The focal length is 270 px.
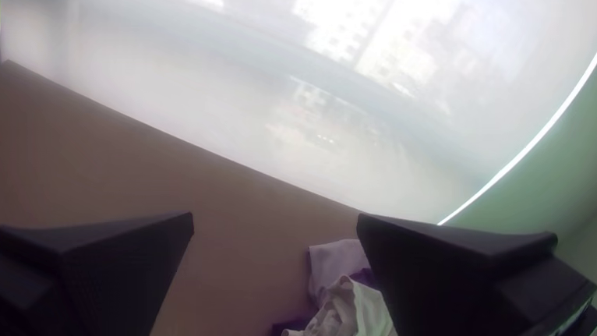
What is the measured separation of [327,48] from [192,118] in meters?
0.39

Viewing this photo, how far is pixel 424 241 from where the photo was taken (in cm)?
6.7

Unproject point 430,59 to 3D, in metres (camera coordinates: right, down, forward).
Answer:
(0.278, -0.217, 0.473)

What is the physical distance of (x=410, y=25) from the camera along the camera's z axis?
16.97 inches

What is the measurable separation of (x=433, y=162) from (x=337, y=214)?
0.31m

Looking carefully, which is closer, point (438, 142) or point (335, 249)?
point (335, 249)

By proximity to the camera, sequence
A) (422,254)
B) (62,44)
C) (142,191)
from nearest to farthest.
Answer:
(422,254)
(142,191)
(62,44)

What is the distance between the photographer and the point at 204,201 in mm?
465

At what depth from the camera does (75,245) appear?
4.0cm

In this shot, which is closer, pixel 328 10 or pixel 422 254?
pixel 422 254

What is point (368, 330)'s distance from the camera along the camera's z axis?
0.890 feet

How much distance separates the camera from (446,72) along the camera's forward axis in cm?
48.5

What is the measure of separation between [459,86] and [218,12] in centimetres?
54.0

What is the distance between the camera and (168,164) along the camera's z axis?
47.6cm

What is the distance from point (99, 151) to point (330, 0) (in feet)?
1.74

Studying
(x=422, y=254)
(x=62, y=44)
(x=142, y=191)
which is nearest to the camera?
(x=422, y=254)

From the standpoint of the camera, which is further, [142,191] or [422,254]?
[142,191]

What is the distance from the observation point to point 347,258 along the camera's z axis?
44.8cm

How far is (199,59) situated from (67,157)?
1.176 ft

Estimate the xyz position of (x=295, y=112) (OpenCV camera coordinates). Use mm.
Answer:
(-6, -127, 609)

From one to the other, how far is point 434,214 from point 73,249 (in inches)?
36.75

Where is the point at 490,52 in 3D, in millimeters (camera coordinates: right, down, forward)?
(422, -237, 427)

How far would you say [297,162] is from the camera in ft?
2.35
